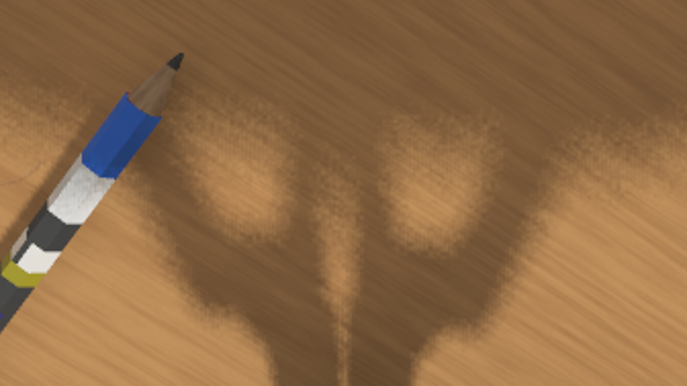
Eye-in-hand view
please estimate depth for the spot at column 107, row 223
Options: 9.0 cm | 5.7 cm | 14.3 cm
14.3 cm
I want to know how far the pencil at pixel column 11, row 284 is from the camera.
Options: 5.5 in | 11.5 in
5.5 in
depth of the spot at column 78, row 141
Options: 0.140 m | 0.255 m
0.140 m
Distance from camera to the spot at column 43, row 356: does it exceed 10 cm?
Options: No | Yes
Yes
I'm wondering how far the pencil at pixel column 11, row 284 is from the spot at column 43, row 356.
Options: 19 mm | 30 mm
19 mm
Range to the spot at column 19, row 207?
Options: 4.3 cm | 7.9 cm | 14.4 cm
14.4 cm
